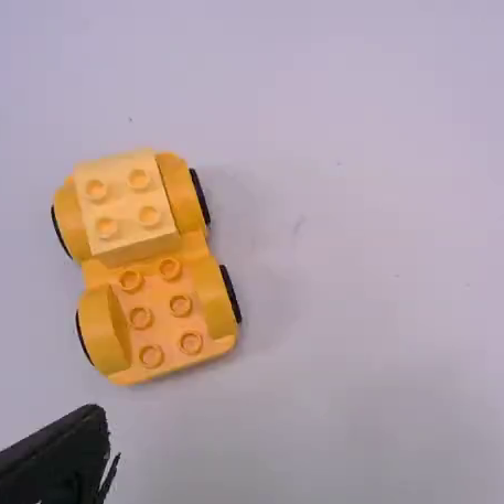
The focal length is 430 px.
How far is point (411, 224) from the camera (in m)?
0.223
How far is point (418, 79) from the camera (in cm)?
25.0
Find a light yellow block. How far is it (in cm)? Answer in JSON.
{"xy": [126, 210], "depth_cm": 16.6}
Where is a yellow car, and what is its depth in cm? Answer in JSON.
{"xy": [158, 313], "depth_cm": 17.3}
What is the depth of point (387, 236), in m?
0.219
